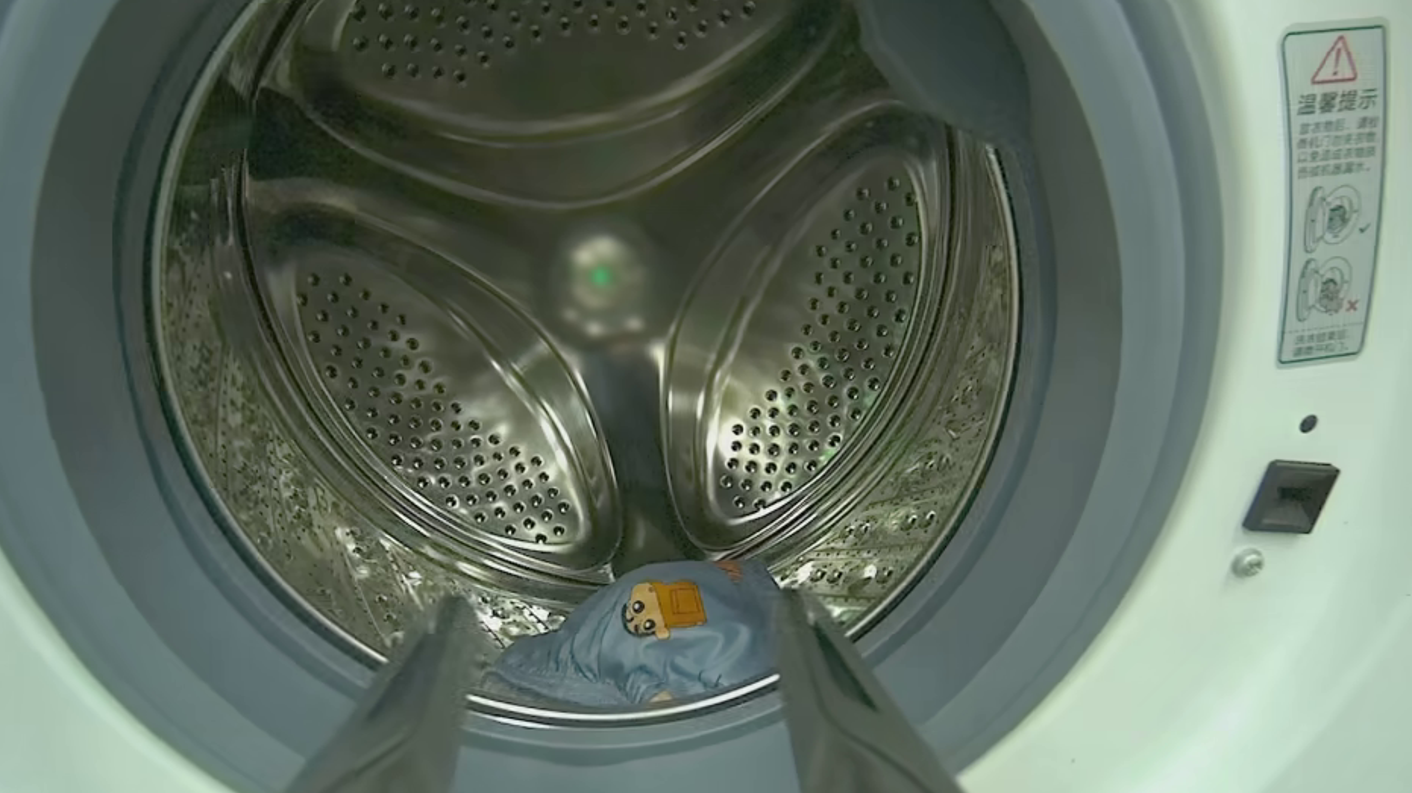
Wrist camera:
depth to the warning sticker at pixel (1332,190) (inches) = 6.8
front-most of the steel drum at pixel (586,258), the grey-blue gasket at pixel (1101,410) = grey-blue gasket
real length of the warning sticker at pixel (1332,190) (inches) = 3.2
